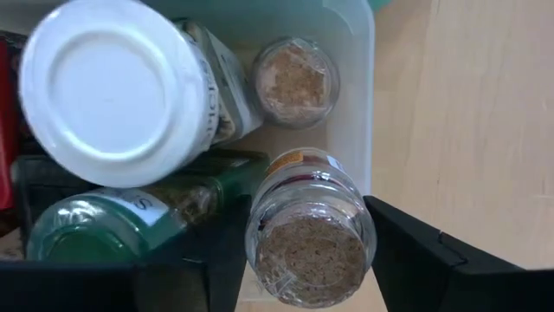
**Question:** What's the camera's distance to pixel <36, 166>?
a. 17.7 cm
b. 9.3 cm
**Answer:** b

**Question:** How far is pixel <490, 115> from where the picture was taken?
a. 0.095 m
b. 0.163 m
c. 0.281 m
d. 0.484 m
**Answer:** b

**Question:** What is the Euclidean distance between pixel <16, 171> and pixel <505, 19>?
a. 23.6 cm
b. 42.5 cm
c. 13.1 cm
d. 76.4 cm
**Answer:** a

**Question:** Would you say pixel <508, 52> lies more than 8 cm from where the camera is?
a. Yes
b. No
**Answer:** a

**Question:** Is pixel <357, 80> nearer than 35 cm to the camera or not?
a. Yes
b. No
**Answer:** a

